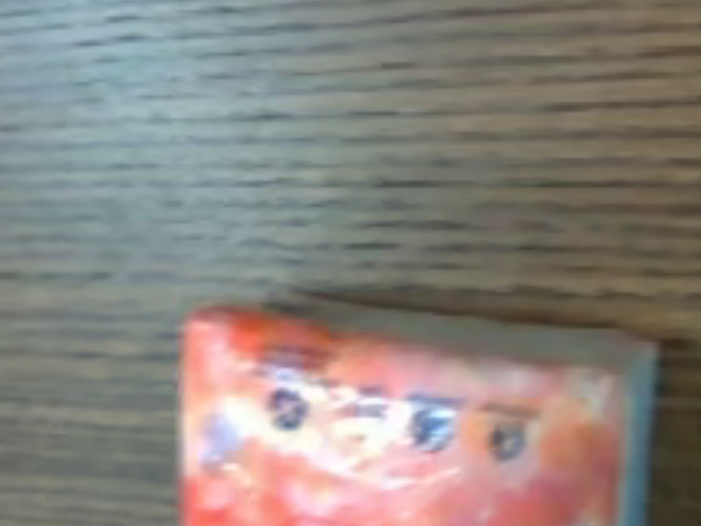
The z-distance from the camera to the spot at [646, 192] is 12.7 centimeters.
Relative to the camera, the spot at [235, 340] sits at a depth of 12.0 centimeters.
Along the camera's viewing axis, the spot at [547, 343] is 11.8 centimeters out.
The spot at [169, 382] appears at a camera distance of 15.6 centimeters.
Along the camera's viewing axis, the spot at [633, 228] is 12.8 centimeters out.
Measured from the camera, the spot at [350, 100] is 14.1 centimeters away.
